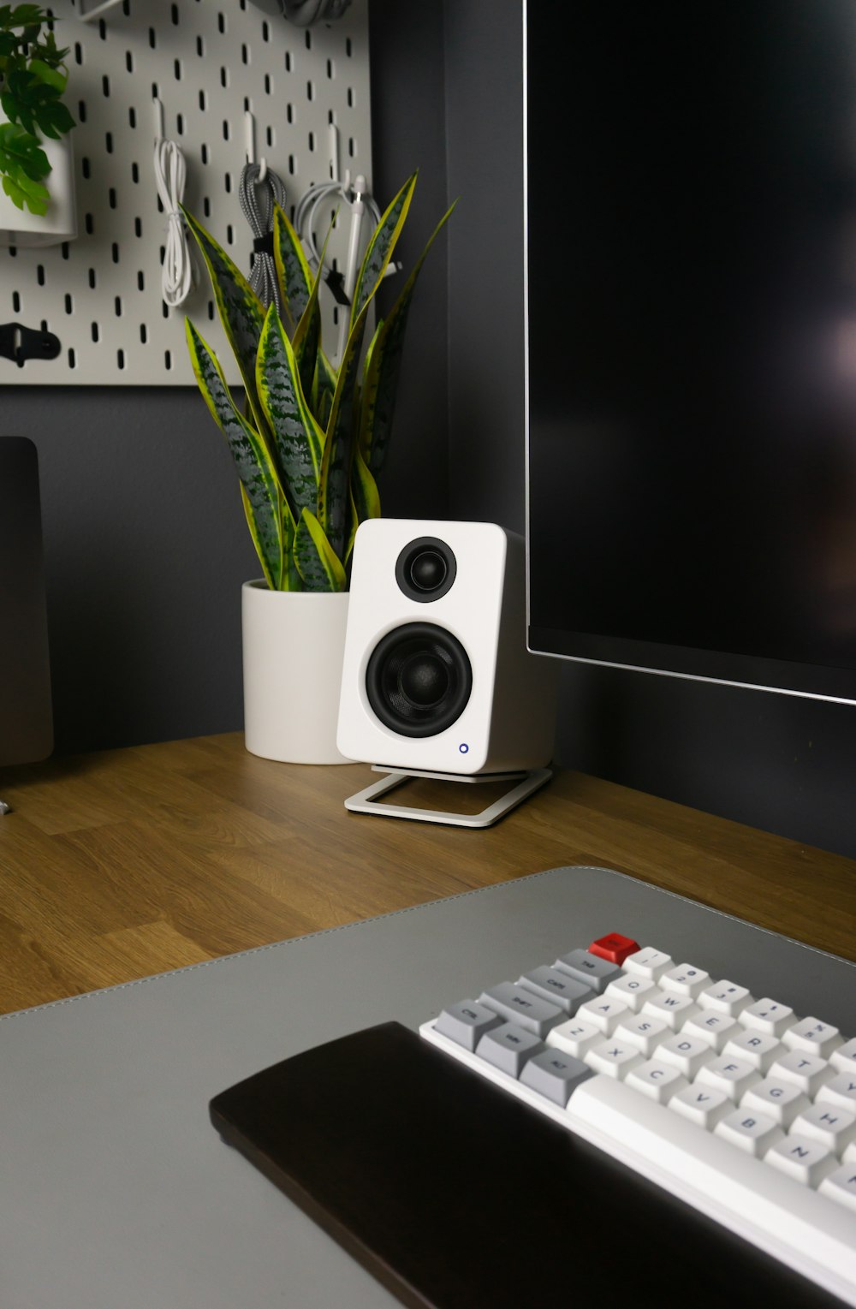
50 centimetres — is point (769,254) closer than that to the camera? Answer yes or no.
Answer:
No
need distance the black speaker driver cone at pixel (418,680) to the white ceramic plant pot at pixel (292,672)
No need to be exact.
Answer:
My estimate is 11 centimetres.
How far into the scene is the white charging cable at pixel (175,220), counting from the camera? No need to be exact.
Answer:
I'd say 129 centimetres.
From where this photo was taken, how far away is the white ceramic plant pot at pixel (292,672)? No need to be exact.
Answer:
Somewhere near 120 centimetres.
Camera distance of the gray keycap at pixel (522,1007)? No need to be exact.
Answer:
It's 77 centimetres away.
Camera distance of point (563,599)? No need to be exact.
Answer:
98 centimetres from the camera.
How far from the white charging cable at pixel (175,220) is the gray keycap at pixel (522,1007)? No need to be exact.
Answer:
I'd say 74 centimetres.
